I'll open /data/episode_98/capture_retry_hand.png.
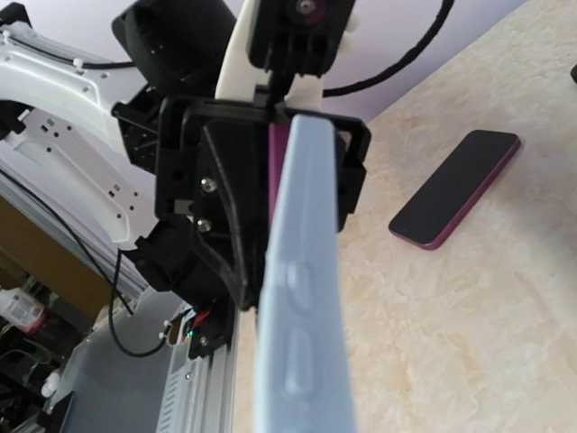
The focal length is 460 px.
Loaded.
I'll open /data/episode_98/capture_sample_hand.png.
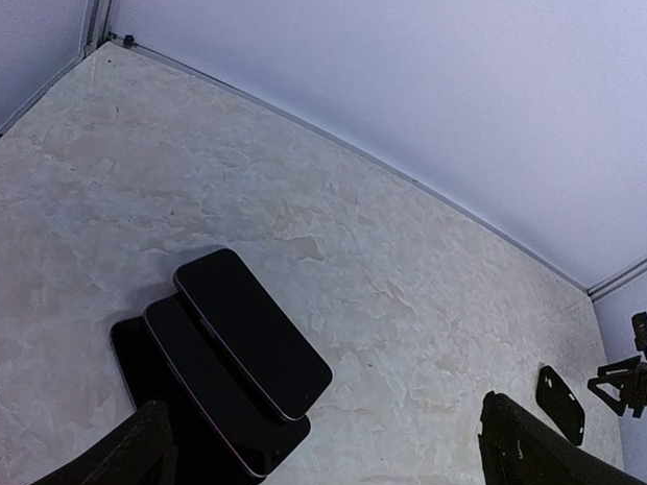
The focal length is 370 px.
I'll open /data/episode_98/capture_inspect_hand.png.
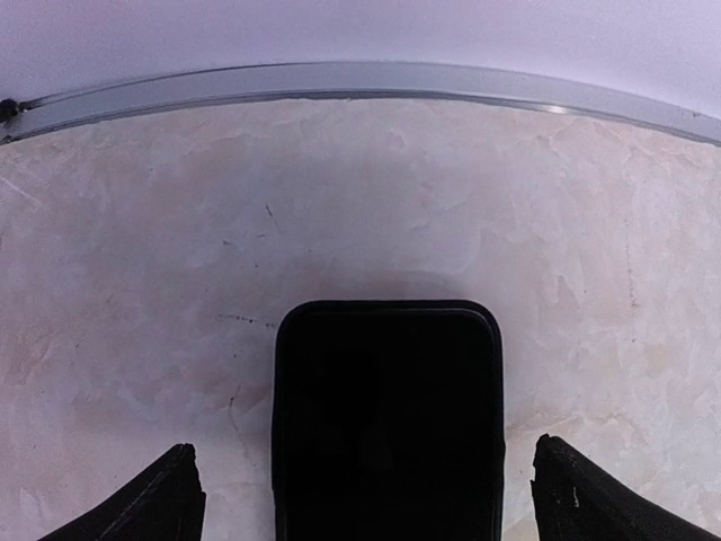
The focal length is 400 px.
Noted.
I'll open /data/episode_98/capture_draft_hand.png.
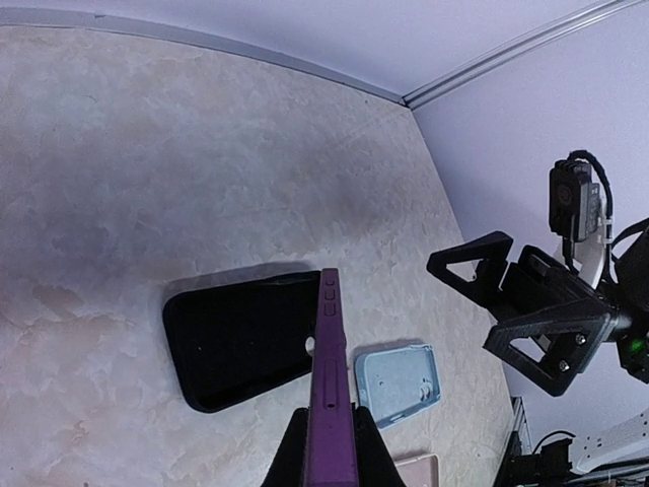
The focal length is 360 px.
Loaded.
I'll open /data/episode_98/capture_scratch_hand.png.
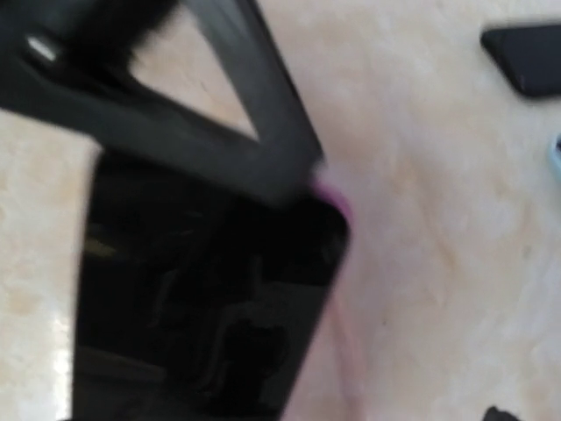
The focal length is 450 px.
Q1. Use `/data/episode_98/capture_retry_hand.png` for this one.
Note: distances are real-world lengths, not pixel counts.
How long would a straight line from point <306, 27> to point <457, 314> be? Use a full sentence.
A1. Between point <306, 27> and point <457, 314>, the distance is 25.3 cm.

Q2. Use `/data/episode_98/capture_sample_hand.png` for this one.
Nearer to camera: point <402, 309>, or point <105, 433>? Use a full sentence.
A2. Between point <402, 309> and point <105, 433>, the one more in the foreground is point <105, 433>.

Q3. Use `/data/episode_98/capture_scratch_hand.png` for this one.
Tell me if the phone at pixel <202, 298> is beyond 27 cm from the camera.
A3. no

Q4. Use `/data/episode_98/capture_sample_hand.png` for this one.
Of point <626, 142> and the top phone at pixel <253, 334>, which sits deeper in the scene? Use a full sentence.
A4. Comparing the top phone at pixel <253, 334> and point <626, 142>, the more distant object is point <626, 142>.

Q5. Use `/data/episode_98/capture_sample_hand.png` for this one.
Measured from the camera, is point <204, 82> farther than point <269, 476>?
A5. yes

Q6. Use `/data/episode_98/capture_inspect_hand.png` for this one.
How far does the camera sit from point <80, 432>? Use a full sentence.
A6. Seen from the camera, point <80, 432> lies at a depth of 12.7 cm.

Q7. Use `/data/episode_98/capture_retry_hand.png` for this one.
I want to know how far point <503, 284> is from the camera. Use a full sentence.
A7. Looking through the camera, point <503, 284> is about 32.0 cm away.

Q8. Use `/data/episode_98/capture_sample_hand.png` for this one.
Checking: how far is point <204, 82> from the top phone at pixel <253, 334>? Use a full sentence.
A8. A string stretched from point <204, 82> to the top phone at pixel <253, 334> would measure 33.0 cm.

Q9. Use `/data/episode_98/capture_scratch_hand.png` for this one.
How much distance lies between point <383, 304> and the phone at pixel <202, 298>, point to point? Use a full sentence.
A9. Point <383, 304> and the phone at pixel <202, 298> are 11.5 cm apart.

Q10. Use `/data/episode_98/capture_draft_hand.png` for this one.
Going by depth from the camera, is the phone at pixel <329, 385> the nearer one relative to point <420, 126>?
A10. yes

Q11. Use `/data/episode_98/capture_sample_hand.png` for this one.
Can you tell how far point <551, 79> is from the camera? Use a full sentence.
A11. Measured from the camera, point <551, 79> is 41.1 cm away.

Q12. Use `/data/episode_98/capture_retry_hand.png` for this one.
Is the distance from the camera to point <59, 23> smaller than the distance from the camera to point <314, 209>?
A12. no

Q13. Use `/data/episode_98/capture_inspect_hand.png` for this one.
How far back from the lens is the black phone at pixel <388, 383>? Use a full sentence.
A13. By my estimate, the black phone at pixel <388, 383> is 12.4 cm from the camera.

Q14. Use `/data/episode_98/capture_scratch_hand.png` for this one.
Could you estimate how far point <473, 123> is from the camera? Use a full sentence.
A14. Along the camera's viewing axis, point <473, 123> is 26.4 cm out.

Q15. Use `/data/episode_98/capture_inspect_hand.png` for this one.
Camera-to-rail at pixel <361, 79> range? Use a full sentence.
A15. The rail at pixel <361, 79> has a depth from the camera of 18.2 cm.

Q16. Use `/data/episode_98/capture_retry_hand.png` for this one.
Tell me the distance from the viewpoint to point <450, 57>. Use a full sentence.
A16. Seen from the camera, point <450, 57> lies at a depth of 67.2 cm.

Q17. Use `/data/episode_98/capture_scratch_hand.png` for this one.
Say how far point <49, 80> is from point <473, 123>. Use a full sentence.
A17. The real-world distance between point <49, 80> and point <473, 123> is approximately 24.8 cm.

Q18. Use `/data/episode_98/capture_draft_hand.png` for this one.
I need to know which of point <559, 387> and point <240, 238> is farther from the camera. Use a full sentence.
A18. Checking point <559, 387> against point <240, 238>, the farther from the camera turns out to be point <240, 238>.

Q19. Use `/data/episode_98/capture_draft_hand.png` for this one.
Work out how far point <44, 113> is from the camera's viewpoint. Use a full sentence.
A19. The range from the camera to point <44, 113> is 16.7 cm.

